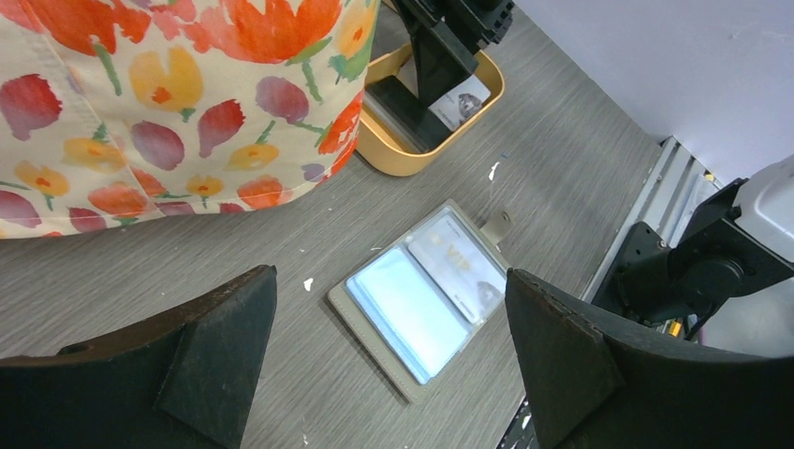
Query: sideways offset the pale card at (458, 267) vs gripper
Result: Right 0.056 m
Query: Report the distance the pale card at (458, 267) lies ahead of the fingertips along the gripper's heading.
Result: 0.117 m
